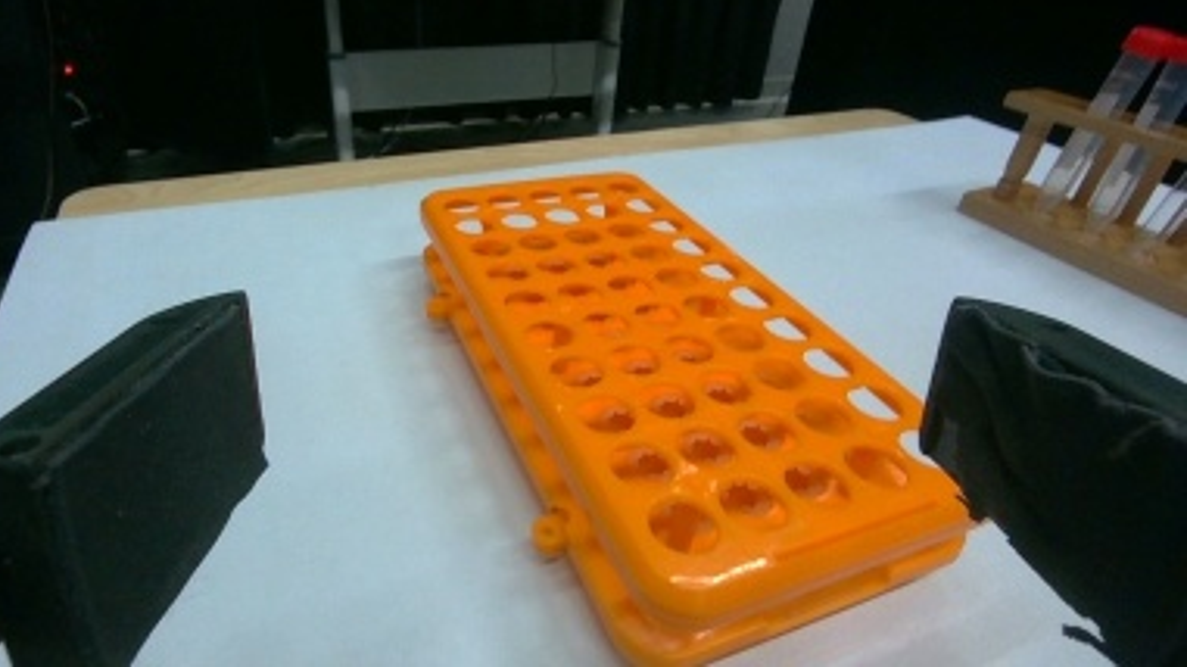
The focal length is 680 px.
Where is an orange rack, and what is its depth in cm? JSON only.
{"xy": [708, 425], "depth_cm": 21.3}
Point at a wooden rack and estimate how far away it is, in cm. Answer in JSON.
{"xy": [1120, 254], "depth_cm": 40.4}
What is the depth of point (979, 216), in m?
0.466
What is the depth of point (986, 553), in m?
0.234
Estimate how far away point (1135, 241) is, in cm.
41.7
